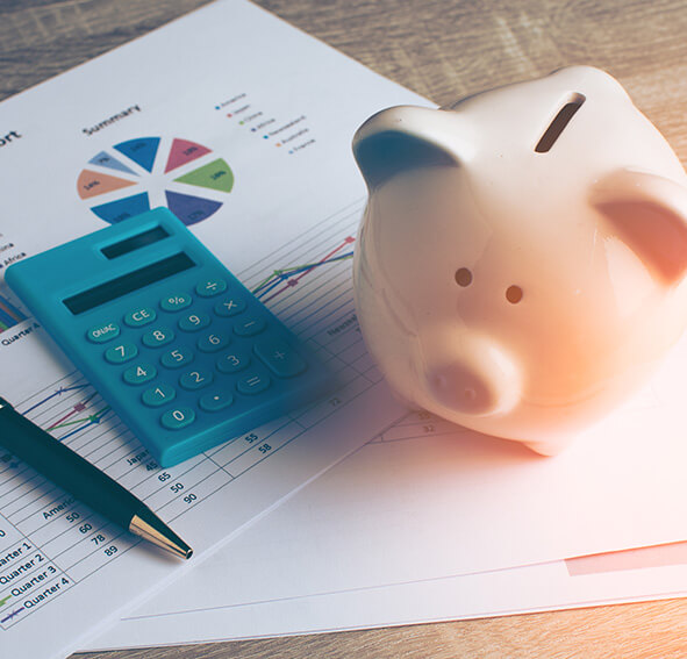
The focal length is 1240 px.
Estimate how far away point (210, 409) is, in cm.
44.6
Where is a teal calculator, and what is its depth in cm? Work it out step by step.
Position in the image: (167, 334)
Endpoints: (37, 255), (291, 410)
Span in pixels = √((291 − 37)² + (410 − 255)²) = 298 px
Real span ≈ 11.3 cm
Depth = focal length × real span ÷ span in pixels = 1240 × 11.3 ÷ 298 = 47.0 cm
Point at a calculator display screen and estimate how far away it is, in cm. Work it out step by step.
Position in the image: (128, 283)
Endpoints: (66, 307), (190, 258)
Span in pixels = √((190 − 66)² + (307 − 258)²) = 133 px
Real span ≈ 5.2 cm
Depth = focal length × real span ÷ span in pixels = 1240 × 5.2 ÷ 133 = 48.5 cm
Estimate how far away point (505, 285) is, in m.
0.375
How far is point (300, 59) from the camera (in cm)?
62.7
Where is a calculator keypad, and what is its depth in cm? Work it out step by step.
Position in the image: (199, 352)
Endpoints: (104, 352), (294, 352)
Span in pixels = 294 − 104 = 190 px
Real span ≈ 7.2 cm
Depth = focal length × real span ÷ span in pixels = 1240 × 7.2 ÷ 190 = 47.0 cm
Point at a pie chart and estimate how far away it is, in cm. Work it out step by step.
Position in the image: (155, 179)
Endpoints: (77, 181), (233, 178)
Span in pixels = √((233 − 77)² + (181 − 178)²) = 156 px
Real span ≈ 7.0 cm
Depth = focal length × real span ÷ span in pixels = 1240 × 7.0 ÷ 156 = 55.6 cm
